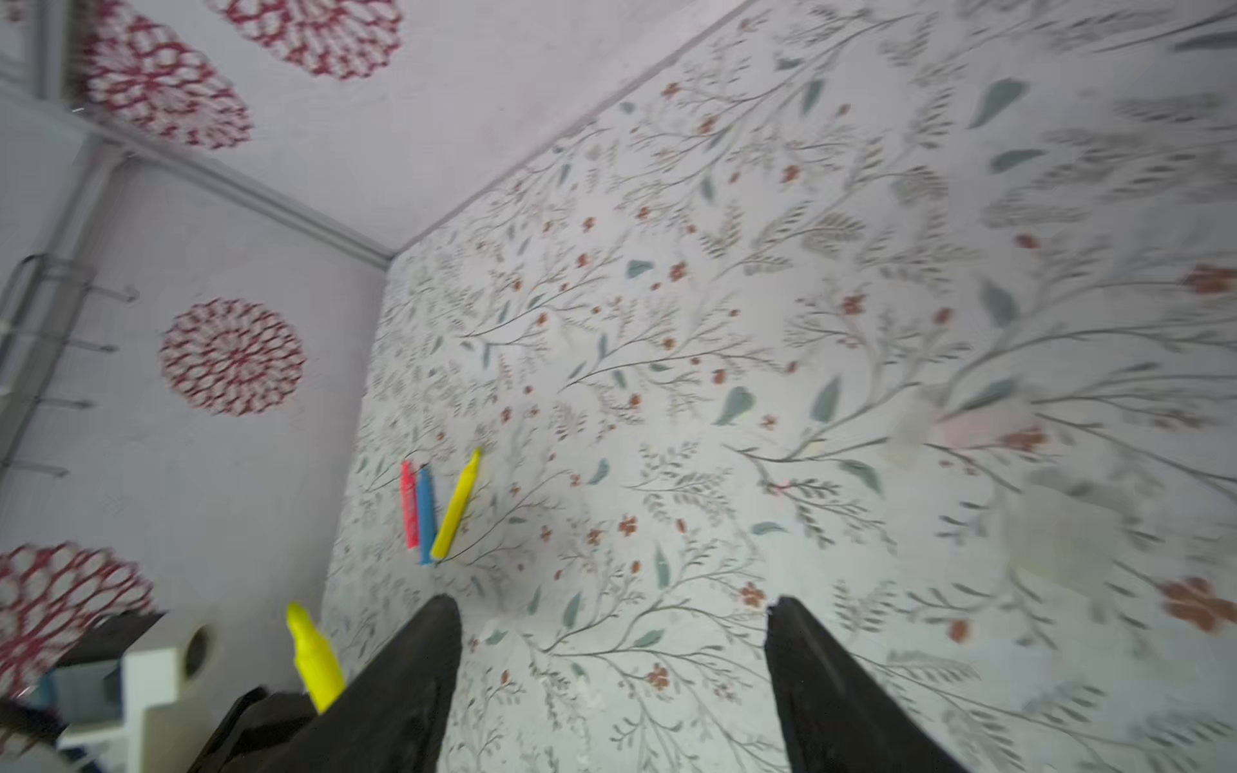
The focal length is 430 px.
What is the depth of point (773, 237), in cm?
32.2
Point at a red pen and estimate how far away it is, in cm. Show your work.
Pixel: (406, 473)
Endpoints: (406, 459), (412, 548)
Size in pixels = √((412 − 406)² + (548 − 459)²) = 89 px
True size ≈ 11.2 cm
Distance = focal length × true size ÷ size in pixels = 430 × 11.2 ÷ 89 = 54.1 cm
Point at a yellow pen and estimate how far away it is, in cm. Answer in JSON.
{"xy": [461, 495], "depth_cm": 47.3}
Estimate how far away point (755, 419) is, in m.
0.297
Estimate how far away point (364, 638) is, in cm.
54.3
